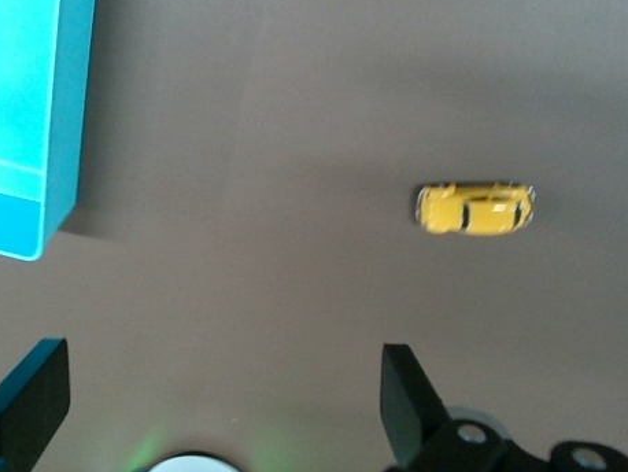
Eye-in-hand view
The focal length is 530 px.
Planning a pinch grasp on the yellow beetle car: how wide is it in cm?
5.1 centimetres
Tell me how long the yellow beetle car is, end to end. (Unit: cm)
11.0 centimetres
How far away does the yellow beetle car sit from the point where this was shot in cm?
50.8 centimetres
